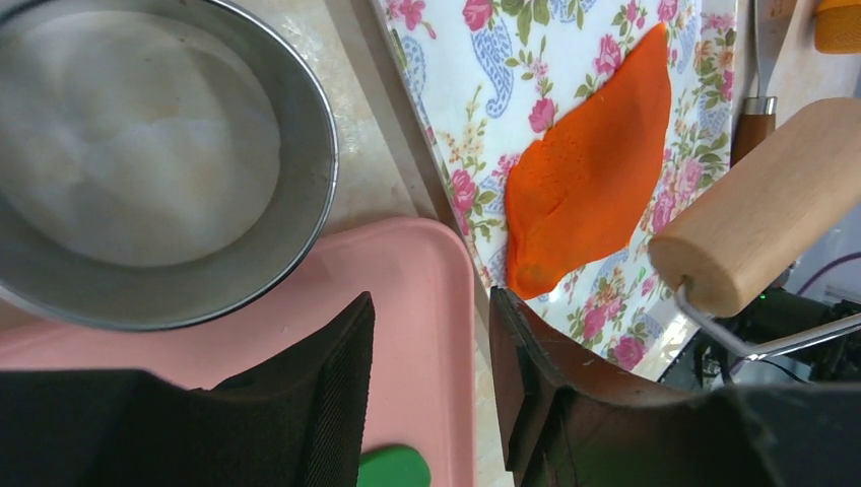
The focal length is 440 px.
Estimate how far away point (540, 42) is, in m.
0.180
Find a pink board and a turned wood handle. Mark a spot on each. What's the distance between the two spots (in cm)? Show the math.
Pink board: pixel (399, 258), depth ≈ 17.1 cm
Turned wood handle: pixel (787, 193), depth ≈ 15.9 cm
Offset across the image ≈ 14.5 cm
Depth offset = 17.1 - 15.9 = 1.2 cm
Straight-line distance = √(offset across the image² + depth offset²) = √(14.5² + 1.2²) = 14.5 cm
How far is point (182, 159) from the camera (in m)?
0.119
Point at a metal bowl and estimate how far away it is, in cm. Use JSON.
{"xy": [79, 289], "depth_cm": 10.0}
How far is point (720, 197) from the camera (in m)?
0.167
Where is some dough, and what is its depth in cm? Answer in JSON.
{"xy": [141, 142], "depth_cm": 11.2}
